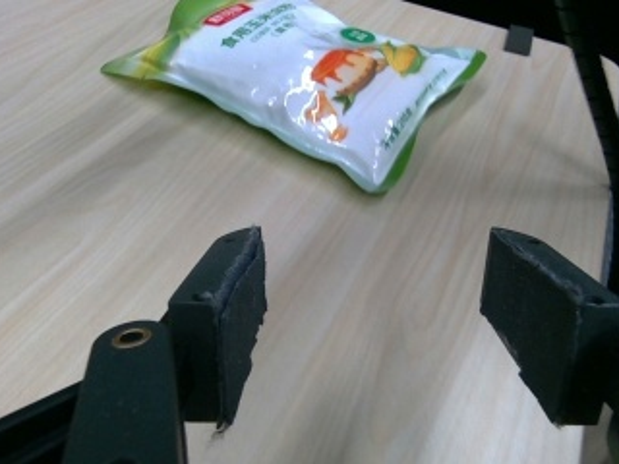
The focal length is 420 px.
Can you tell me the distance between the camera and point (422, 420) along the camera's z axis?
0.512ft

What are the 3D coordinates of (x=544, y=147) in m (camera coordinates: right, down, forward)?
(0.147, -0.053, 0.252)

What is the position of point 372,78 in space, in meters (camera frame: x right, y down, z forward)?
(0.038, -0.092, 0.249)

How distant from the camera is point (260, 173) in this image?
0.237 meters

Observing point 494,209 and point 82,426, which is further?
point 494,209

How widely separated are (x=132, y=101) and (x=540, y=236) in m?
0.257

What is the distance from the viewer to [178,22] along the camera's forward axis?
0.307 metres

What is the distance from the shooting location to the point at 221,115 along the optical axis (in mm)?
268

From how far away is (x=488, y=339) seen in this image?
0.176 m

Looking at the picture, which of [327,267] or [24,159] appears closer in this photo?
[327,267]

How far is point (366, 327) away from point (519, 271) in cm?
10.2

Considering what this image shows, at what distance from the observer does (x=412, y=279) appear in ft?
0.637

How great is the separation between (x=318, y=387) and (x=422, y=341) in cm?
4.8

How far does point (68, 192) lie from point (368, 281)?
6.41 inches

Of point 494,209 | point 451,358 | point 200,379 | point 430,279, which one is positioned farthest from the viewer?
point 494,209

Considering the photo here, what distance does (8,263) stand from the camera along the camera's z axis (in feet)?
0.658

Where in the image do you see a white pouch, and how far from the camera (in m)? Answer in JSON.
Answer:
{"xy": [316, 82], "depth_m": 0.244}

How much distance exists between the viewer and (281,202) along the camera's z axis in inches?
8.80
